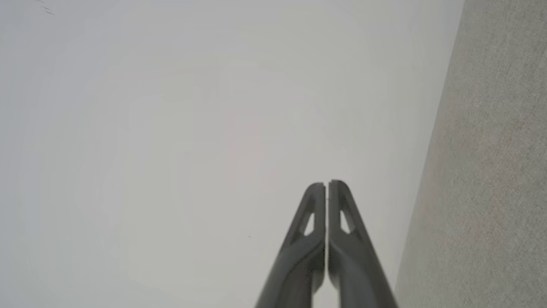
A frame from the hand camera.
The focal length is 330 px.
camera depth of the point at column 312, row 73 (centimetres): 51.7
the point at column 546, row 219 z-depth (centimetres): 17.8
the point at column 306, row 28 depth from viewpoint (centimetres): 48.9
more distant of the point at column 482, row 92 / the point at column 231, row 219: point at column 231, row 219
range to the point at column 19, row 6 (centimetres): 50.5
the point at column 306, row 28 / the point at column 482, row 92 distance (centimetres): 29.7
